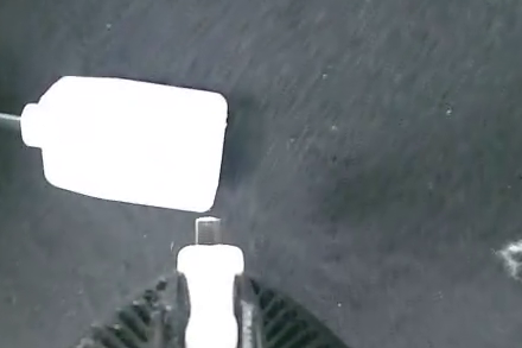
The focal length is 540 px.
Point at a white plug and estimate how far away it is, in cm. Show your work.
Location: (116, 139)
Opposite edges: (112, 200), (129, 80)
Size in pixels = sqrt((129 - 112)**2 + (200 - 80)**2) = 121 px
Actual size ~ 3.3 cm
Depth = focal length * actual size / size in pixels = 540 * 3.3 / 121 = 14.7 cm
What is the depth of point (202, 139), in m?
0.138
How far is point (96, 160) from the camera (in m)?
0.143
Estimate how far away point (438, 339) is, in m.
0.192
